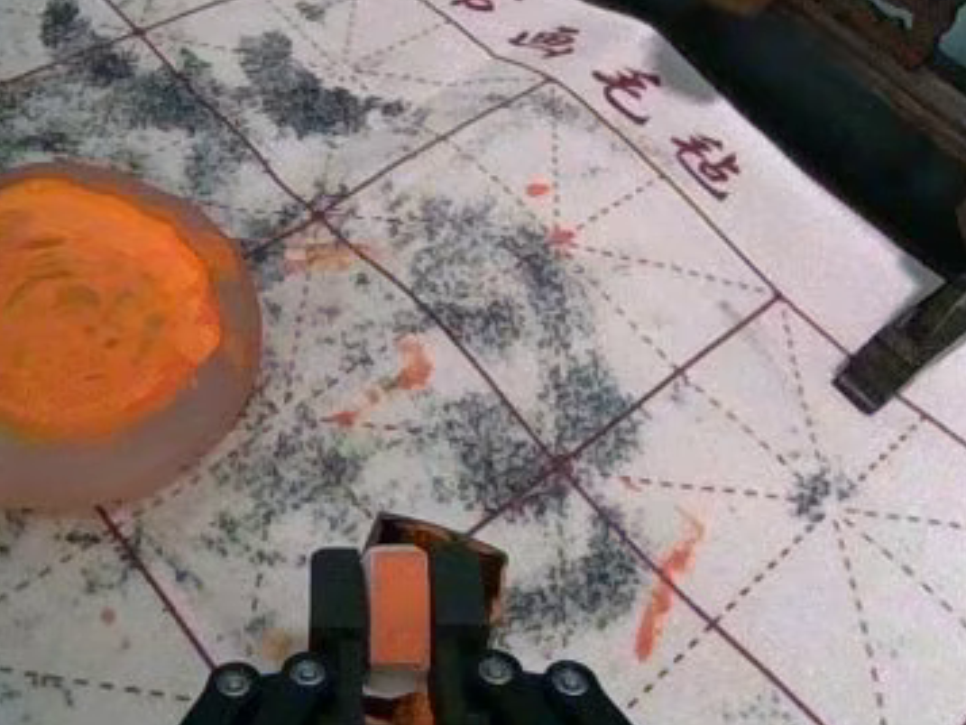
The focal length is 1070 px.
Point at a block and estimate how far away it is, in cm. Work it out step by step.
Location: (401, 623)
Endpoints: (396, 544), (399, 696)
Apparent size = √((399 − 396)² + (696 − 544)²) = 152 px
Real size ≈ 2.1 cm
Depth = focal length × real size / apparent size = 1070 × 2.1 / 152 = 14.8 cm
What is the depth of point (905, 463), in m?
0.280
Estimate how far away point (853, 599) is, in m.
0.252
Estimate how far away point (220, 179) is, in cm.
31.9
